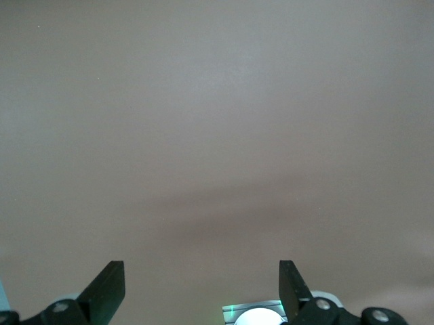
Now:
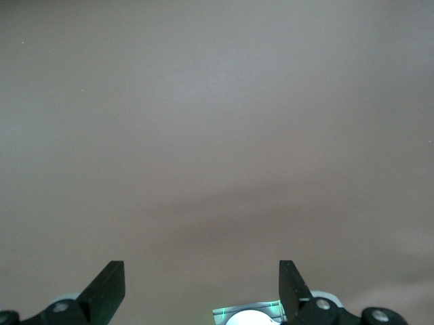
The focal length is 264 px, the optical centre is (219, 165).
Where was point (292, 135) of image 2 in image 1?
[310, 131]
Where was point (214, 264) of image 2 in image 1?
[225, 261]
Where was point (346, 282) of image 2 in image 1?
[358, 282]
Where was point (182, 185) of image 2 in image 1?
[196, 179]
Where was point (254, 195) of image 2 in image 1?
[269, 192]
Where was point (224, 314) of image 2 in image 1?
[233, 311]
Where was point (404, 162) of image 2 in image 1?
[423, 162]
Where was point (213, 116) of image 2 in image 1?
[231, 109]
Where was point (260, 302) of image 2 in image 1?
[271, 301]
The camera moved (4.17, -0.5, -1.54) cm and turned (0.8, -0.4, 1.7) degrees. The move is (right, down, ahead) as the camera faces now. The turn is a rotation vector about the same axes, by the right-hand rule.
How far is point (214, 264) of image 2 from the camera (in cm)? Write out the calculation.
Match in image 1: (225, 261)
Lens distortion: small
Corrected for the turn = (225, 261) rotated by (-0.8, 0.4, -1.7) degrees = (230, 265)
Disparity in x = 230 − 214 = 16 px
Pixels from centre = 230 − 219 = 11 px
Depth = (focal length × move right − pixels from centre × move ahead) / disparity = (264 × 4.17 − 11 × (-1.54)) / 16 = (1100.88 − (-16.94)) / 16 = 1117.82 / 16 = 69.9 cm
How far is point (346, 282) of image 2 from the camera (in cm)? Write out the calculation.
Match in image 1: (358, 282)
Lens distortion: small
Corrected for the turn = (358, 282) rotated by (-0.8, 0.4, -1.7) degrees = (365, 283)
Disparity in x = 365 − 346 = 19 px
Pixels from centre = 365 − 219 = 146 px
Depth = (focal length × move right − pixels from centre × move ahead) / disparity = (264 × 4.17 − 146 × (-1.54)) / 19 = (1100.88 − (-224.84)) / 19 = 1325.72 / 19 = 69.8 cm
